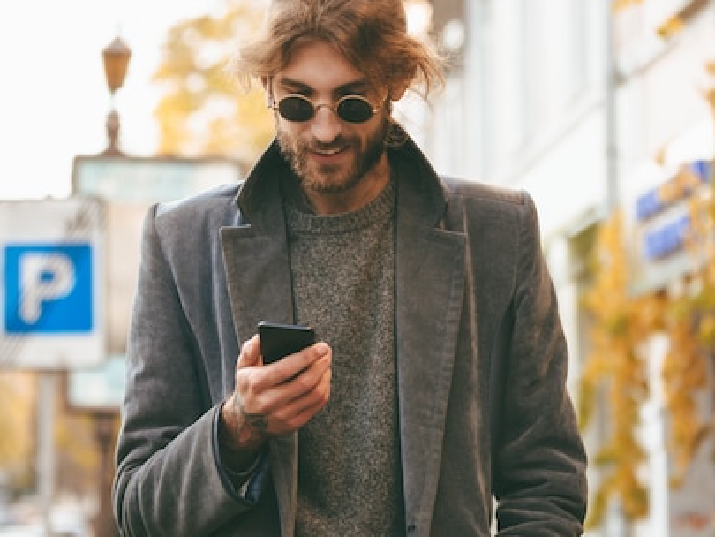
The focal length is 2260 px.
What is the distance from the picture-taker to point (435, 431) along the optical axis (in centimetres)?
315

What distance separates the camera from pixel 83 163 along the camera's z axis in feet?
50.0

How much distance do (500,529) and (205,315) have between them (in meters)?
0.54

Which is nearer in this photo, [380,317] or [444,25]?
[380,317]

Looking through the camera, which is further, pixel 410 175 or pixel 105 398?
pixel 105 398

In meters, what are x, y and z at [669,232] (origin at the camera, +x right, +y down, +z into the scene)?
(1.80, -0.21, 13.01)

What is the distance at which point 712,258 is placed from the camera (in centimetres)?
1137

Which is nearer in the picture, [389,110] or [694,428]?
[389,110]

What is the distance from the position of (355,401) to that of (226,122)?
3096cm

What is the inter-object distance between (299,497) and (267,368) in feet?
1.04

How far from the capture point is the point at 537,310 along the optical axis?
132 inches

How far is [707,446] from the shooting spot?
46.0ft

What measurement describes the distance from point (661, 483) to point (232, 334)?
11144 mm

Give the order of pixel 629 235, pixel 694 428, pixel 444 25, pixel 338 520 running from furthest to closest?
1. pixel 444 25
2. pixel 629 235
3. pixel 694 428
4. pixel 338 520

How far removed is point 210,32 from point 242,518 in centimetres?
2091

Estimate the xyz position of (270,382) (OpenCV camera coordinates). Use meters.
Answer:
(-0.11, 0.15, 2.90)

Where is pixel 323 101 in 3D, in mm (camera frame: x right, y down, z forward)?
(-47, -232, 3134)

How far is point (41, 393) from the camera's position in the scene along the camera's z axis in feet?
40.7

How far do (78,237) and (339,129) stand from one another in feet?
30.8

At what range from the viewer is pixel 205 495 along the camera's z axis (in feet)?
10.1

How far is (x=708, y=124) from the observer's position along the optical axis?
40.4ft

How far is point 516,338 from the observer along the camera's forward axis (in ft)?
10.9

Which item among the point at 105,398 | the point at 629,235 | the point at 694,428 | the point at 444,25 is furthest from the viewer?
the point at 444,25
